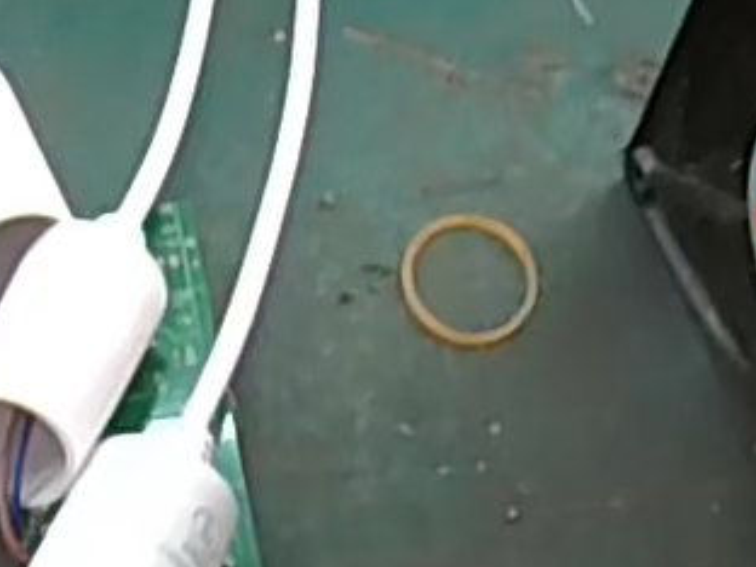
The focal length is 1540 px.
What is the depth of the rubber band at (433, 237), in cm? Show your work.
Opposite edges: (398, 281), (539, 281)
Real size ≈ 3.0 cm
Size in the image = 539 − 398 = 141 px
Depth = focal length × real size ÷ size in the image = 1540 × 3.0 ÷ 141 = 32.8 cm
